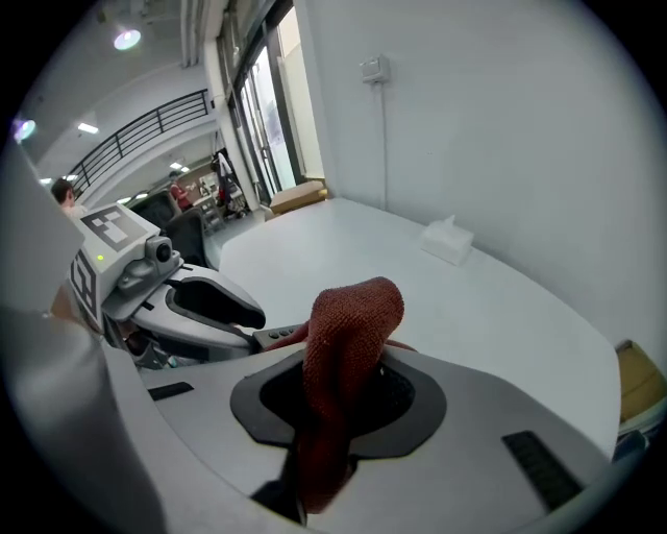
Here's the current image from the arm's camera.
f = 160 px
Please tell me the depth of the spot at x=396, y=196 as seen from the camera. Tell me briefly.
Its depth is about 552 mm.

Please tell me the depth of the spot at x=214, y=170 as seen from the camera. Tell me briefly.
Its depth is about 2848 mm.

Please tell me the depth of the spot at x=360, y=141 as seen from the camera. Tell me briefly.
Its depth is about 533 mm.

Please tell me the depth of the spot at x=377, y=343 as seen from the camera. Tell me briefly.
Its depth is about 70 mm.

